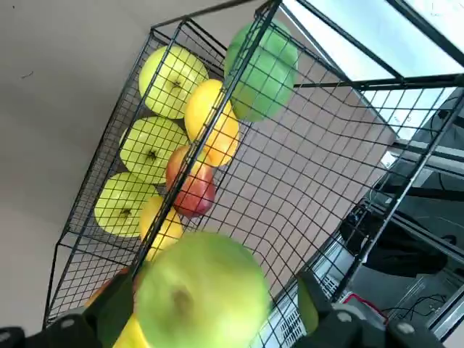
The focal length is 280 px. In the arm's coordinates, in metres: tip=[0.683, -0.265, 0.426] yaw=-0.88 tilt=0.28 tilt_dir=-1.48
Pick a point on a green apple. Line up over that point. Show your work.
Green apple: at (203, 293)
Where the gripper would land: (217, 273)
Error right in the image: about -0.010 m
Error up in the image: about -0.002 m
Image right, in the arm's axes = (cos(yaw), sin(yaw)) = (cos(-0.88), sin(-0.88)) = (0.637, -0.771)
Image up, in the arm's axes = (-sin(yaw), cos(yaw)) = (0.771, 0.637)
Move = error right * image right + error up * image up = -0.010 * (0.637, -0.771) + (-0.002) * (0.771, 0.637) = (-0.008, 0.006) m
New position = tip + move = (0.683, -0.265) + (-0.008, 0.006) = (0.675, -0.259) m
Length of the move = sqrt((-0.008)^2 + 0.006^2) = 0.010 m
Lined up before moving (within 0.02 m)? 0.010 < 0.02, so yes
